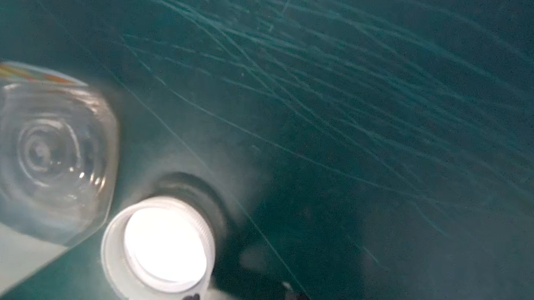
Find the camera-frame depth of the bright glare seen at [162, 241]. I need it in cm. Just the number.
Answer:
10.6
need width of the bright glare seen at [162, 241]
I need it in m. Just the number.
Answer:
0.034
